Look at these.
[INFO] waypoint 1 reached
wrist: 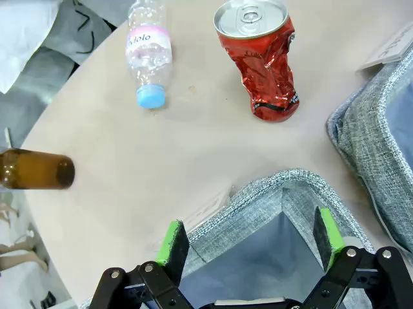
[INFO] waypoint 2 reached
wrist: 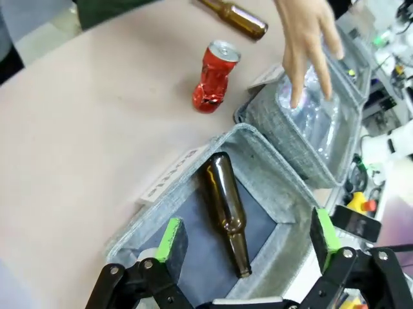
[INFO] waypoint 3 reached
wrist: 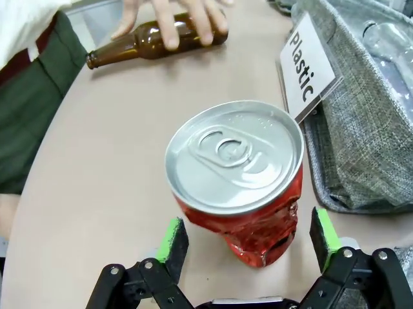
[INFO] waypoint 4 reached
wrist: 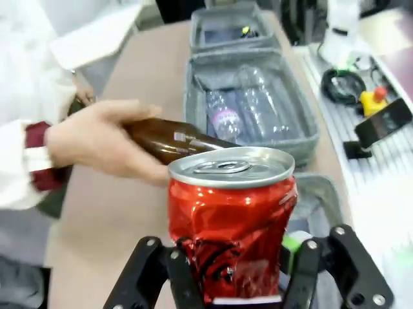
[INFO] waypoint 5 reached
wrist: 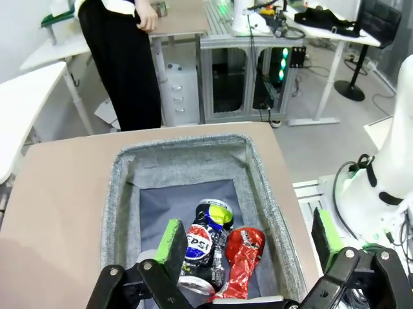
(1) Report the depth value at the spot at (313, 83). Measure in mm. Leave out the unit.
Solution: 2114
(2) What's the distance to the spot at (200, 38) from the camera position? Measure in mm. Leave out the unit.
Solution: 1196
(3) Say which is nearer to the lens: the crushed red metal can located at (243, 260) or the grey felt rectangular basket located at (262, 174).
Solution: crushed red metal can
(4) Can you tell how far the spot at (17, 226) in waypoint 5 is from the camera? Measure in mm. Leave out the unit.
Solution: 341
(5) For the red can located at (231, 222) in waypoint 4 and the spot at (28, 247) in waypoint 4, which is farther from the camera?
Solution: spot at (28, 247) in waypoint 4
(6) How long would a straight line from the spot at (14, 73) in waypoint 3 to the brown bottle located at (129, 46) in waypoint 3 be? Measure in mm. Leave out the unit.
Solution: 159
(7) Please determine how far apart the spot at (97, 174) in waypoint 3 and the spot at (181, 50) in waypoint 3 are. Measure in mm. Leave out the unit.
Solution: 197
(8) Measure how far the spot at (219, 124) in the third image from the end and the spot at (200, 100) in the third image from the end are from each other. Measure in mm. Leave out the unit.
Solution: 169
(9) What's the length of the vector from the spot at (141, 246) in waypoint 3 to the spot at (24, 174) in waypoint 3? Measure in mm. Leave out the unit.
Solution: 202
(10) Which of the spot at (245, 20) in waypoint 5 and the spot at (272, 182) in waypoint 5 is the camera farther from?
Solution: spot at (245, 20) in waypoint 5
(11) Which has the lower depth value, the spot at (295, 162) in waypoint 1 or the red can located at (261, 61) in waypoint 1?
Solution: red can located at (261, 61) in waypoint 1
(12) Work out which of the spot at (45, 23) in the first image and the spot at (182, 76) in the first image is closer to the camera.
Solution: spot at (182, 76) in the first image
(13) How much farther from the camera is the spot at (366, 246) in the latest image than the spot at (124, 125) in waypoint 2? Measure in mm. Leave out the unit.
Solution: 56
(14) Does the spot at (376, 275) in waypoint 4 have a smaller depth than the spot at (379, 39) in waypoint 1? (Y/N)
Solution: Y
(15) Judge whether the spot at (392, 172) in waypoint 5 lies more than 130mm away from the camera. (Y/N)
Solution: Y
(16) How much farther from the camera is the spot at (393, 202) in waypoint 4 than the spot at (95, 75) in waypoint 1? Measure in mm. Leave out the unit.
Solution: 122
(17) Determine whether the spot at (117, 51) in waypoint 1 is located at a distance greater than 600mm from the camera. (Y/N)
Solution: N
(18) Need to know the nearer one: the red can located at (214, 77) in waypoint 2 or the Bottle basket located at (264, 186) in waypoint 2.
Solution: red can
